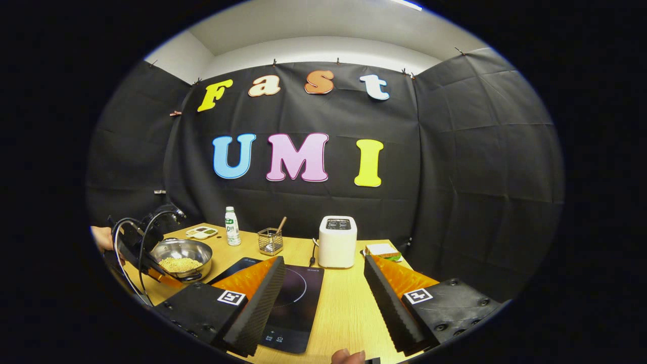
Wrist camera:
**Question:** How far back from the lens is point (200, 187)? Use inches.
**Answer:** about 34.7 in

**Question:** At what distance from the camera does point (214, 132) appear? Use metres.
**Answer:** about 0.888 m

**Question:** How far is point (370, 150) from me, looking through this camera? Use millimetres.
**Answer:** about 949 mm

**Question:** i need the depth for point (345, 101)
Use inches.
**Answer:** about 37.4 in

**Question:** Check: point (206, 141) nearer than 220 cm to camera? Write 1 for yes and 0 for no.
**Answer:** 1

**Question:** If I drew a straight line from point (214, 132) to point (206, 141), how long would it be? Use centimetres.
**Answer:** about 9.4 cm

